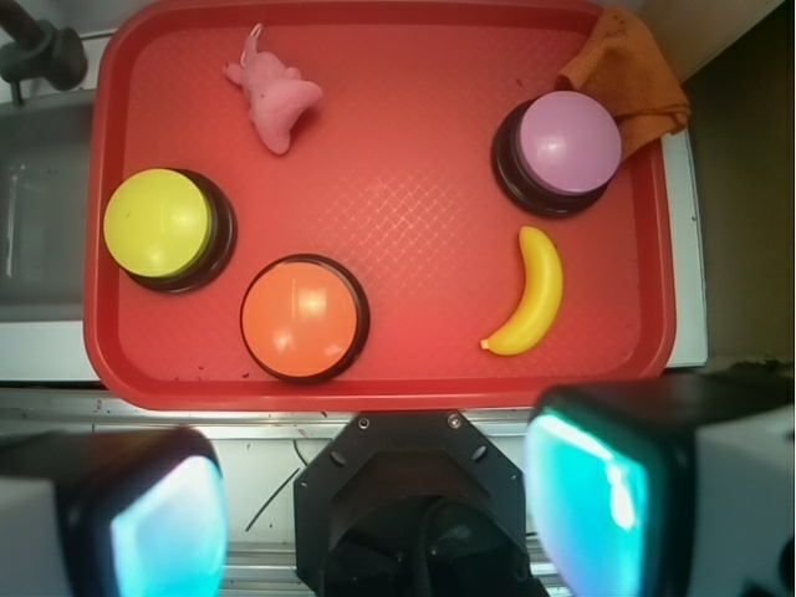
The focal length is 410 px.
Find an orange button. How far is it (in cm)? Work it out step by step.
Position in the image: (300, 316)
Endpoints: (240, 318), (368, 318)
Size in the image = 368 - 240 = 128 px
Real size ~ 8.2 cm
Depth = focal length * real size / size in the image = 410 * 8.2 / 128 = 26.3 cm
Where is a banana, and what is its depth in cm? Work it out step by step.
Position in the image: (534, 295)
Endpoints: (509, 355), (550, 239)
Size in the image = sqrt((550 - 509)**2 + (355 - 239)**2) = 123 px
Real size ~ 8.4 cm
Depth = focal length * real size / size in the image = 410 * 8.4 / 123 = 28.0 cm
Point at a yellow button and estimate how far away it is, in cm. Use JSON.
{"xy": [159, 224], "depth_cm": 26.0}
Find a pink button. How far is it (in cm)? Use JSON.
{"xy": [566, 147], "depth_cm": 26.1}
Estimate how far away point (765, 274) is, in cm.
25.2
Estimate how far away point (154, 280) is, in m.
0.270
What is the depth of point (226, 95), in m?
0.298
